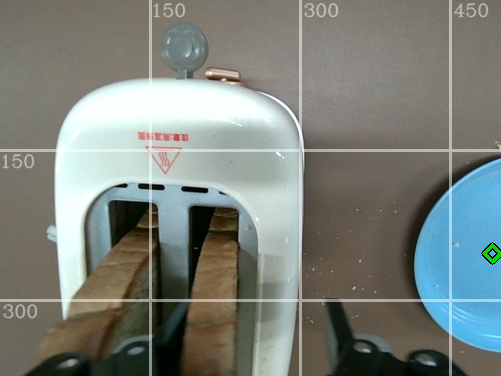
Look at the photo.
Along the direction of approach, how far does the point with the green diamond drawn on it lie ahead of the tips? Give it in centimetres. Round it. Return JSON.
{"value_cm": 16}
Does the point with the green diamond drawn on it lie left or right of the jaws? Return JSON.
{"value": "right"}
